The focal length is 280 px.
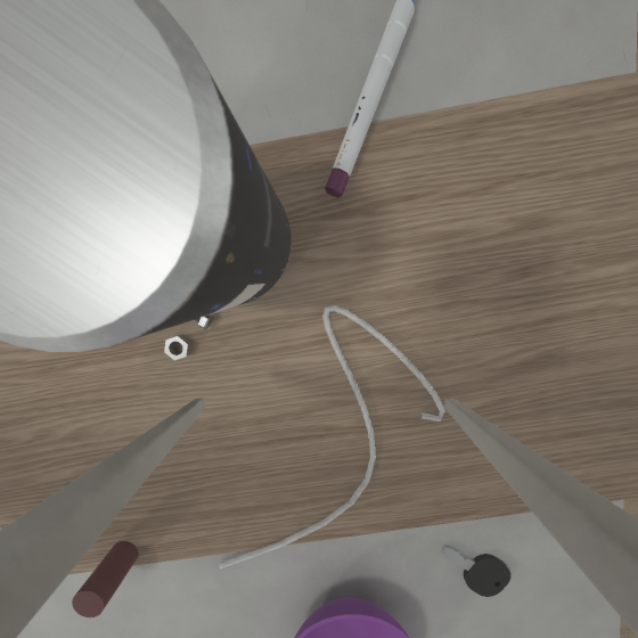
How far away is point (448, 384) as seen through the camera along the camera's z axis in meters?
0.169

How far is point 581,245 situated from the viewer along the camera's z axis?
6.14 inches

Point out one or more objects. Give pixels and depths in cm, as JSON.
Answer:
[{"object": "key", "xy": [481, 571], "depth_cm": 18.4}, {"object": "pen", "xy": [370, 96], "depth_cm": 13.7}, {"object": "can", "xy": [121, 180], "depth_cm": 4.9}, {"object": "nut", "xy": [172, 349], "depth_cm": 16.4}, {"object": "cap", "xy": [105, 580], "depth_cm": 16.4}]

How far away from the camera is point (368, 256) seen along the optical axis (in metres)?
0.158

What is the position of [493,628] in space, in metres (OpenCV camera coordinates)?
(0.123, 0.217, 0.194)

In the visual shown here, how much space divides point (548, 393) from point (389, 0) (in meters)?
0.233

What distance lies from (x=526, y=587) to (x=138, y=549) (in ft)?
0.873

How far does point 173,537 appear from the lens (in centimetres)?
18.6

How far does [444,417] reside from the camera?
17.2 centimetres

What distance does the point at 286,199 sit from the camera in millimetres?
154

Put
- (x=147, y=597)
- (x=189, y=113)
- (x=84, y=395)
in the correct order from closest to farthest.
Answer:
(x=189, y=113) < (x=84, y=395) < (x=147, y=597)

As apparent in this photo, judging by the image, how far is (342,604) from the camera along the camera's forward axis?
6.85 inches

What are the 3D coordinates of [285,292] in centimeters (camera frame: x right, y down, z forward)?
(-2.0, -1.6, 16.2)

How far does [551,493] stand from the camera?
64mm

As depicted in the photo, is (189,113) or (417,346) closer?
(189,113)

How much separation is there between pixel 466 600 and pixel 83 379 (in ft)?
0.964

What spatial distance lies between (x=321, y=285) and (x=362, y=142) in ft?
0.253
